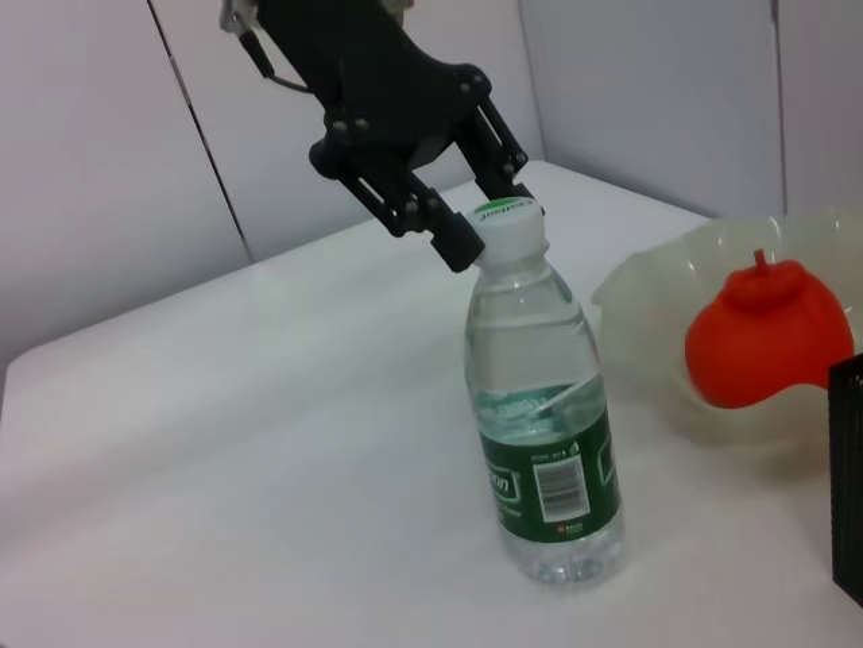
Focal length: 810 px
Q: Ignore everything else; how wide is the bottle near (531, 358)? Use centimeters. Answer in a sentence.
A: Measured across, the bottle near (531, 358) comes to 5.7 cm.
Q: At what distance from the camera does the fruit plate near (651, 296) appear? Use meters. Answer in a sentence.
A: The fruit plate near (651, 296) sits 0.530 m from the camera.
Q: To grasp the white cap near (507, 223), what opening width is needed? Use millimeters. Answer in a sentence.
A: The white cap near (507, 223) measures 26 mm across.
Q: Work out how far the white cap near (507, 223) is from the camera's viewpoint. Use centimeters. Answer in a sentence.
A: The white cap near (507, 223) is at a depth of 33.3 cm.
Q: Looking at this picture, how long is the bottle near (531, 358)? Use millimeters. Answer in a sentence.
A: Based on the photo, the length of the bottle near (531, 358) is estimated at 182 mm.
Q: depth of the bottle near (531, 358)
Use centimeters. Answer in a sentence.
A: Seen from the camera, the bottle near (531, 358) lies at a depth of 34.5 cm.
